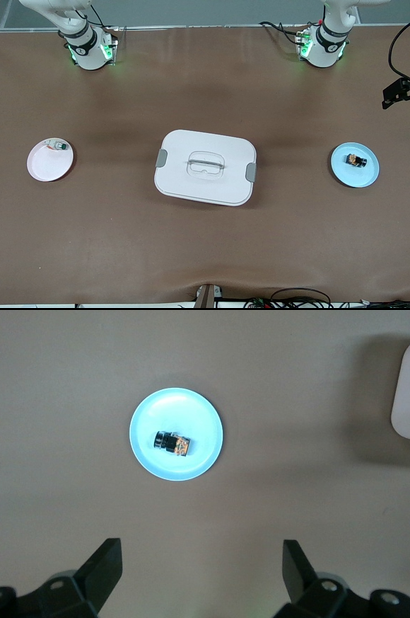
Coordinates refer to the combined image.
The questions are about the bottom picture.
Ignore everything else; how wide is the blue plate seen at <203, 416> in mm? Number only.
187

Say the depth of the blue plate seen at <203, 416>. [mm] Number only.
552

